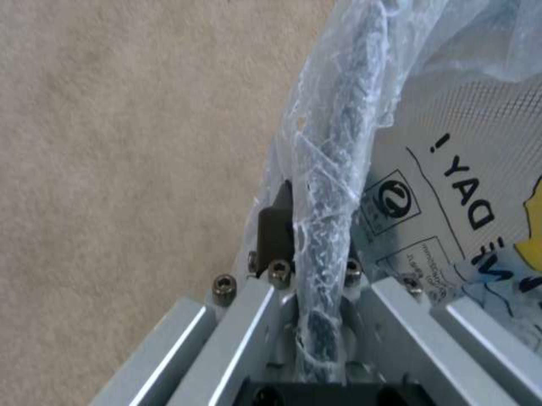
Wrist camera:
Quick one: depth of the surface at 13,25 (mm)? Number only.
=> 426
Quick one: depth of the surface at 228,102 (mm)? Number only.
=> 480
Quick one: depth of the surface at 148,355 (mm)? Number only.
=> 73
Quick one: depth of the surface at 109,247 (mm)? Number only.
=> 421
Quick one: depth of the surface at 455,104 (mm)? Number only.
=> 199
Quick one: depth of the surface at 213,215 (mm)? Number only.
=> 457
